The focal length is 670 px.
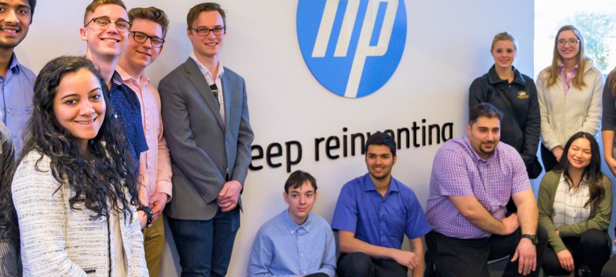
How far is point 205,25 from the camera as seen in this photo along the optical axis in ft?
9.57

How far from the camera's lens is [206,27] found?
292cm

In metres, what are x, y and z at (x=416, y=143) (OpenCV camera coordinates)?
(0.69, 0.03, 4.26)

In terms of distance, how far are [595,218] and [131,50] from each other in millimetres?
2944

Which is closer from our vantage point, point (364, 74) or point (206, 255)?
point (206, 255)

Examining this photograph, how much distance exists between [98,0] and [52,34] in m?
0.34

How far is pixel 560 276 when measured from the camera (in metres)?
4.42

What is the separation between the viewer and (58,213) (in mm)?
1786

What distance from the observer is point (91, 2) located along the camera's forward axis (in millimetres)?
2747

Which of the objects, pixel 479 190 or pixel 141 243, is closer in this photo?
pixel 141 243

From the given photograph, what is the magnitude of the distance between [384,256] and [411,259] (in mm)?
151

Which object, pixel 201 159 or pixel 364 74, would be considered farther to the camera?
pixel 364 74

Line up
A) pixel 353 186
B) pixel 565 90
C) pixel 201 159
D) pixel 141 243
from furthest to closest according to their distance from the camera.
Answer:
pixel 565 90
pixel 353 186
pixel 201 159
pixel 141 243

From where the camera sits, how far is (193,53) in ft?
9.89

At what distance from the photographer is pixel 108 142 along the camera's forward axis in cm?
197

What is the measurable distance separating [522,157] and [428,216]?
2.73 feet

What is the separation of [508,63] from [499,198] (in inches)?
37.6

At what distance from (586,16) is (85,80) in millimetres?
4590

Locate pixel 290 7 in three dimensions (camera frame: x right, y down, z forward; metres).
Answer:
(-0.09, -0.69, 3.48)

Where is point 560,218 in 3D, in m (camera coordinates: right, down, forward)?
(1.57, 0.49, 4.15)

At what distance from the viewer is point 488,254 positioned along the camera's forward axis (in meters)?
3.95

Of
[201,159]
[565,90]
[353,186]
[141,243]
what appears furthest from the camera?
[565,90]

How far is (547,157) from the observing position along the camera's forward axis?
451 centimetres
